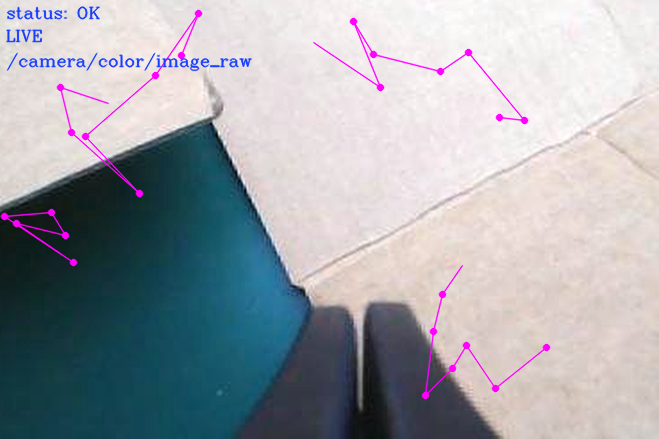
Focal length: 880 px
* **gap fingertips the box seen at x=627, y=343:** 108mm
